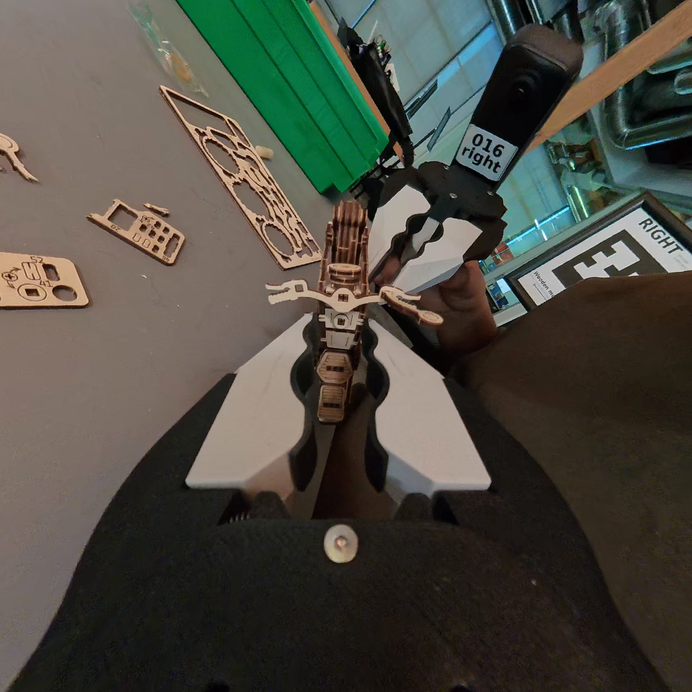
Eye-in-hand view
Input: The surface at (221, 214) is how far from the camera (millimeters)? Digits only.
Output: 218
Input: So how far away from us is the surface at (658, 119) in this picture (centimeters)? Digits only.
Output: 258.0
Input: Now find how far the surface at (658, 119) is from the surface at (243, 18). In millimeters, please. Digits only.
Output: 4027
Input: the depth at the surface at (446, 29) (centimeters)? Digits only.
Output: 459.4
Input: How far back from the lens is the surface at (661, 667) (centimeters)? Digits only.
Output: 10.5
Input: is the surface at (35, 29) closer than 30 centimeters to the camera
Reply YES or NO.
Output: YES
